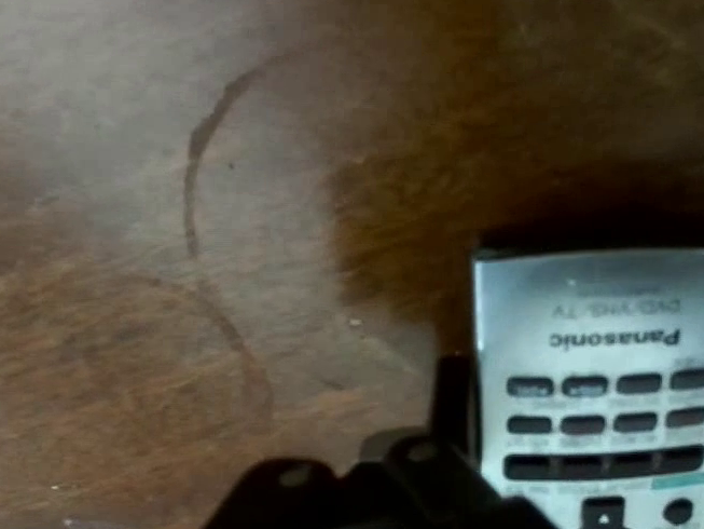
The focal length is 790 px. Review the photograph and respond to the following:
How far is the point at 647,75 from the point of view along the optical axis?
15.0 cm

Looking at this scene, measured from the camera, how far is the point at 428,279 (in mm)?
170

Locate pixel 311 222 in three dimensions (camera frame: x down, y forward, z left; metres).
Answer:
(-0.009, 0.168, 0.008)

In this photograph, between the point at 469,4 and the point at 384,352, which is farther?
the point at 384,352

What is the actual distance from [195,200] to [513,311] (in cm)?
6.8

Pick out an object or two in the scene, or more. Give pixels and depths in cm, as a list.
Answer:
- remote (612, 402): 15.6 cm
- table (85, 258): 17.5 cm

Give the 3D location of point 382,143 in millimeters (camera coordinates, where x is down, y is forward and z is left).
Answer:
(-24, 160, -6)

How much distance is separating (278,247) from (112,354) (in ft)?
0.149

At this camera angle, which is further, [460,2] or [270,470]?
[460,2]

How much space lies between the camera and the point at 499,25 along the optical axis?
5.87 inches

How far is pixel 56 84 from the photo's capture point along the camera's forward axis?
6.34 inches

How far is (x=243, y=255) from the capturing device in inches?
6.76

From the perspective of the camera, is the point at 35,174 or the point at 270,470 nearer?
the point at 270,470

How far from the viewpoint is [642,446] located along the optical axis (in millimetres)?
158

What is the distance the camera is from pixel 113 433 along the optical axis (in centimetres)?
19.1

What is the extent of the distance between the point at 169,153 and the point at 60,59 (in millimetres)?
25

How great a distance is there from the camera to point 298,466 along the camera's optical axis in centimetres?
11.5

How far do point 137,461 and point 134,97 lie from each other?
0.085 metres
